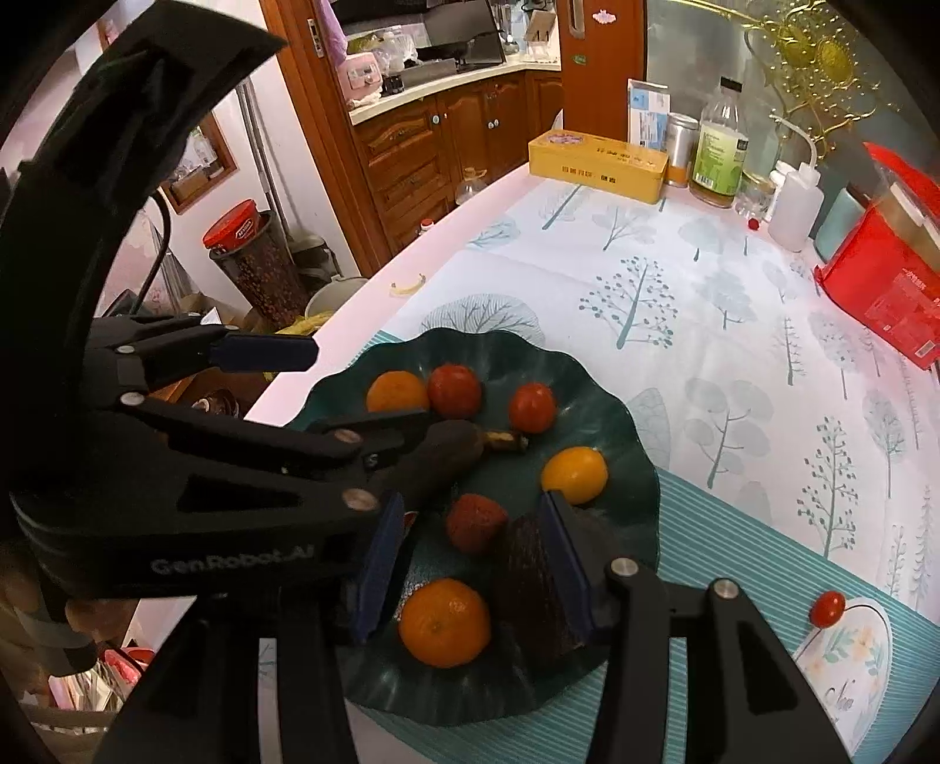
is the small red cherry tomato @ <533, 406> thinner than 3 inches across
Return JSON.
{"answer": true}
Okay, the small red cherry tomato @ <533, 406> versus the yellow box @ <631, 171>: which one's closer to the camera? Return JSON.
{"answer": "small red cherry tomato"}
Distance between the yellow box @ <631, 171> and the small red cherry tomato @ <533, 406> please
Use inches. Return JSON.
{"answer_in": 14.0}
